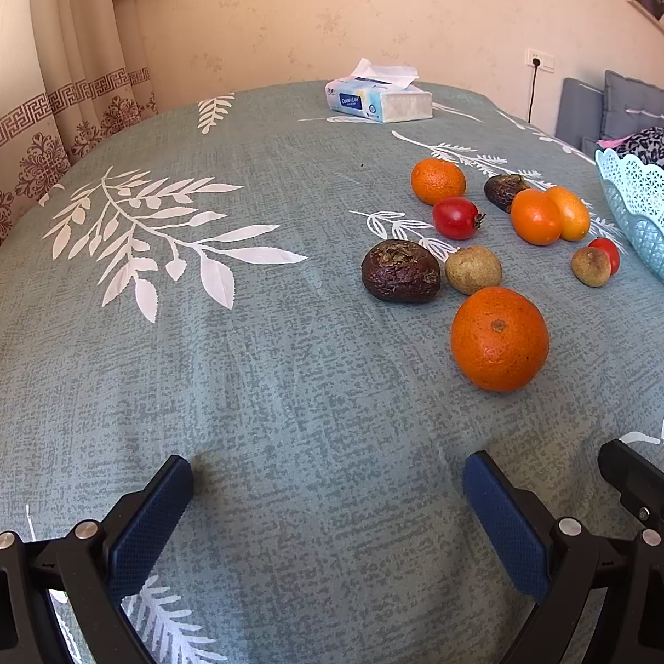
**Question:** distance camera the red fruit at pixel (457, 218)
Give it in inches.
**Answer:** About 6.9 in.

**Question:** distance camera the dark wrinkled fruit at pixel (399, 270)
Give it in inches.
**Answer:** About 5.7 in.

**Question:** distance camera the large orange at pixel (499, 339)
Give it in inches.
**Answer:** About 4.1 in.

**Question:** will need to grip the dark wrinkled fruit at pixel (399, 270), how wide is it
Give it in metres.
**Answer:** About 0.037 m.

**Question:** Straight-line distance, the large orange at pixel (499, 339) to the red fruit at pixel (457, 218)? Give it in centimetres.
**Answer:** About 10.4 cm.

